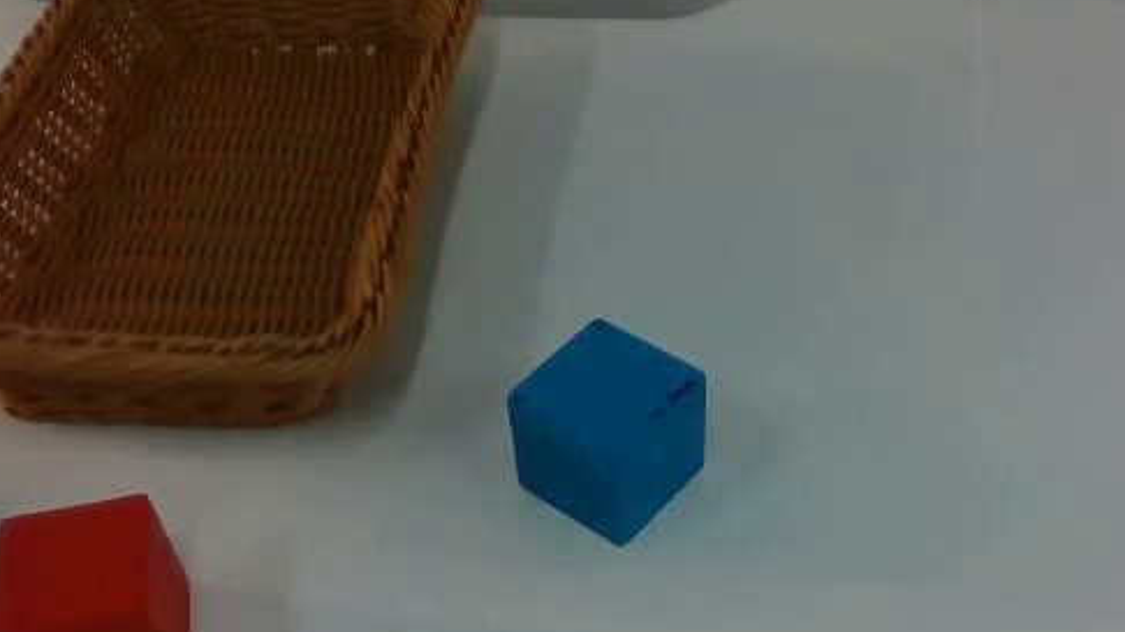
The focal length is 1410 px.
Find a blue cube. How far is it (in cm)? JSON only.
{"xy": [609, 429], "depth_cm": 46.7}
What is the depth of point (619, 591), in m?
0.485
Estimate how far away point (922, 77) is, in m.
0.666
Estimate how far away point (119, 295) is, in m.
0.583
